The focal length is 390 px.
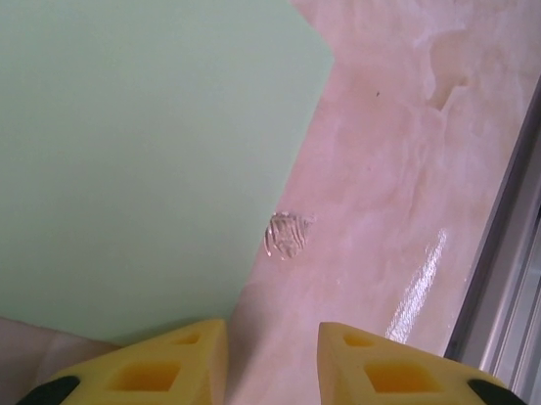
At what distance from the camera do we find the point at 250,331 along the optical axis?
0.10m

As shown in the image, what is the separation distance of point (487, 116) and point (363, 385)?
0.17 metres

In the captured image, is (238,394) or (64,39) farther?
(238,394)

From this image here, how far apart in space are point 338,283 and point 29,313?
0.09 metres

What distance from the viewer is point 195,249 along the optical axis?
0.09m

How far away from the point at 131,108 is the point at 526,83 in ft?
0.75

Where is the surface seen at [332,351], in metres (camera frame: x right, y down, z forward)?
(0.012, 0.029, 0.075)

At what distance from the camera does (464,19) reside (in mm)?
171

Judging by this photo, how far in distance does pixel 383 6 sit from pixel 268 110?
0.07m

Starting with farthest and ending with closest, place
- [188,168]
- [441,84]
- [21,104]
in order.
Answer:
[441,84]
[188,168]
[21,104]

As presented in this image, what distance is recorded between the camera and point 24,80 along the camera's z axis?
0.07 metres

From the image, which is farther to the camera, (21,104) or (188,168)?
(188,168)

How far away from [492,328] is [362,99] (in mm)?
152

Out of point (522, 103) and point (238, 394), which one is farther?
point (522, 103)

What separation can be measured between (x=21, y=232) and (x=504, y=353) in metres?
0.24

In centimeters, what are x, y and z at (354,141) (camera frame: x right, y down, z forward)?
(2.8, -2.0, 12.7)

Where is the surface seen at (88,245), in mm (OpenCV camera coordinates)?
(-37, 9, 78)

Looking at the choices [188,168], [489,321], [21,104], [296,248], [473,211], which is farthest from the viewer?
[489,321]

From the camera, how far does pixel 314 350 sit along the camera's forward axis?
119 mm

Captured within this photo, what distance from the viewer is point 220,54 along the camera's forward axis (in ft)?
0.31

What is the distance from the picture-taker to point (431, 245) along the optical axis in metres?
0.16

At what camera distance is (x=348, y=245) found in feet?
0.42

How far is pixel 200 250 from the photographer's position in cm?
9.3
